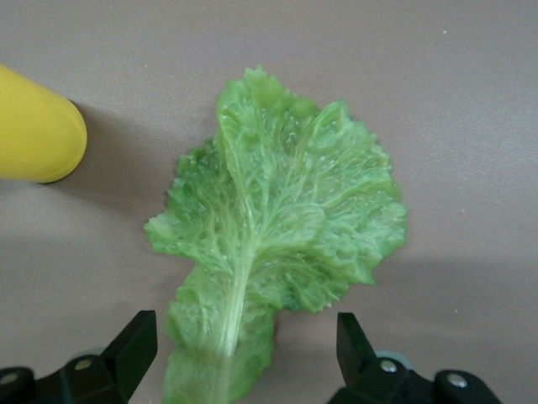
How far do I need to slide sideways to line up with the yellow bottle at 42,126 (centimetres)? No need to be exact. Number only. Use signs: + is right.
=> -9
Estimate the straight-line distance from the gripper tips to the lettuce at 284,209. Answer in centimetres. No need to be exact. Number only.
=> 6
